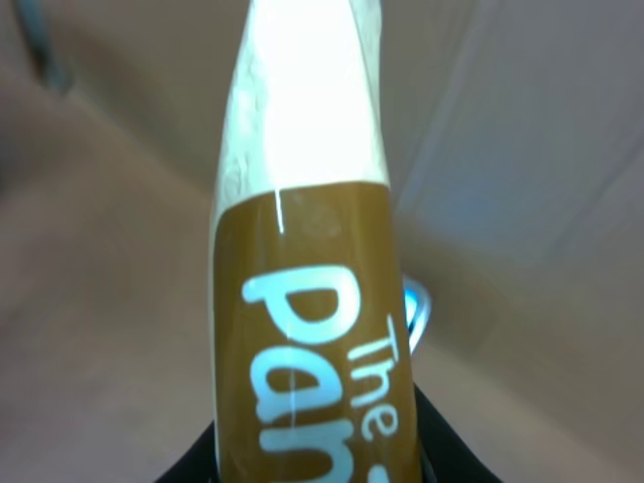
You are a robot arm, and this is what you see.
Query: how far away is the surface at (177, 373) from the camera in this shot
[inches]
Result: The depth is 16 inches.
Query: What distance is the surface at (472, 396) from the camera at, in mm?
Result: 436 millimetres, roughly.
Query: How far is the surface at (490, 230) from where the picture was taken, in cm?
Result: It's roughly 41 centimetres from the lens.
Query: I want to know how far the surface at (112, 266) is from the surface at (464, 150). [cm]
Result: 39 centimetres
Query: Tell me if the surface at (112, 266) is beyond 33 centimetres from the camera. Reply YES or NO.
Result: YES
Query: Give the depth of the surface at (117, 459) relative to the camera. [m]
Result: Its depth is about 0.36 metres.
